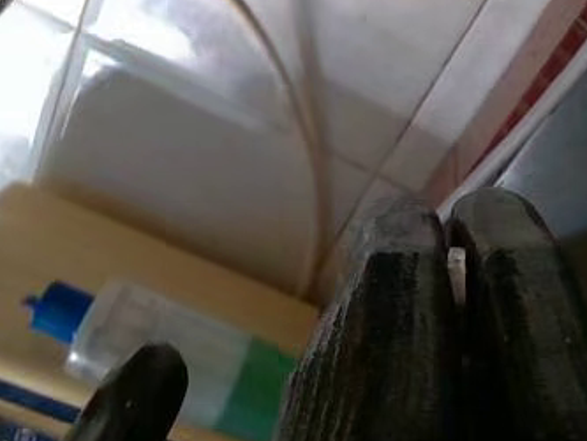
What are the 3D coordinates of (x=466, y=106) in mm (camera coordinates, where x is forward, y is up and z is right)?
(477, 79, 120)

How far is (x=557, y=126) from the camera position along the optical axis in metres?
0.38

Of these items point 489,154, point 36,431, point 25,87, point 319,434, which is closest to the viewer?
point 319,434

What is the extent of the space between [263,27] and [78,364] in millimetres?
238

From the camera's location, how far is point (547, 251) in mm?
75

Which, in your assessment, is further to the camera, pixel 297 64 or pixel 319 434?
pixel 297 64

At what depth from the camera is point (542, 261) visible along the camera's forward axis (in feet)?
0.24

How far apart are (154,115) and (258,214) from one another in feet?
0.36

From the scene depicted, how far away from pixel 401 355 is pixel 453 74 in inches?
16.85

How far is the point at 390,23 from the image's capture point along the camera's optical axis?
0.46 meters

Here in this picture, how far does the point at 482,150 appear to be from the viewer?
43.3 centimetres

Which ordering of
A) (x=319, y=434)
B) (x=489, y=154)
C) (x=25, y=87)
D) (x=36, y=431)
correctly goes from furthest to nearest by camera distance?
(x=25, y=87), (x=36, y=431), (x=489, y=154), (x=319, y=434)

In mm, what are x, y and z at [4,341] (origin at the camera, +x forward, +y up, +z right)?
(447, -69, -167)

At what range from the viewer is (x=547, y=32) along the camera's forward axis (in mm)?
408

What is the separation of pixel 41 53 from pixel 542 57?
355 mm

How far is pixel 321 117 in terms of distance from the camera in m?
0.51

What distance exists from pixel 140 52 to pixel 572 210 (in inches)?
12.40

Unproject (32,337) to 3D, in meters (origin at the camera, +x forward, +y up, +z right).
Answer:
(0.454, -0.069, -0.154)

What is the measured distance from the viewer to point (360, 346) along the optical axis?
6.6 centimetres

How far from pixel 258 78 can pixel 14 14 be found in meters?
0.18

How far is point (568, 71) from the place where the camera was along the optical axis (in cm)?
35.7

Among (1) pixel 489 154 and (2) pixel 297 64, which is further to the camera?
(2) pixel 297 64

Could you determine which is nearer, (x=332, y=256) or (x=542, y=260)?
(x=542, y=260)
